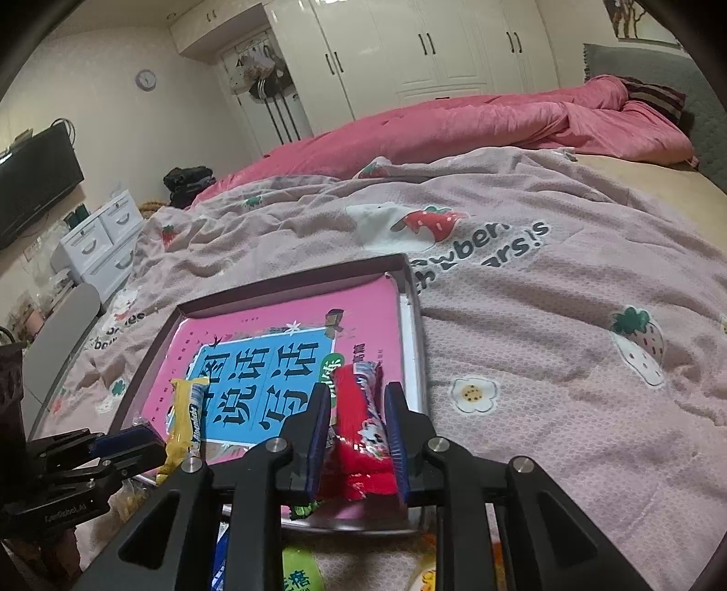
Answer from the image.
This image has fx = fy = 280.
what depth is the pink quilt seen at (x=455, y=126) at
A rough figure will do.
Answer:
approximately 0.55 meters
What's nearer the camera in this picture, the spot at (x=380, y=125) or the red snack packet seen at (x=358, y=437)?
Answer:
the red snack packet seen at (x=358, y=437)
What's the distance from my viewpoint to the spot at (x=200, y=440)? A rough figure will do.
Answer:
approximately 0.17 meters
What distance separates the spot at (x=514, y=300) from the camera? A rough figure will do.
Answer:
approximately 0.20 meters
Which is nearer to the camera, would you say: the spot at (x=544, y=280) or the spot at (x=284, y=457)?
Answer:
the spot at (x=284, y=457)
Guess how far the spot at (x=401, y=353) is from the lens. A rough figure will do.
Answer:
approximately 0.21 meters
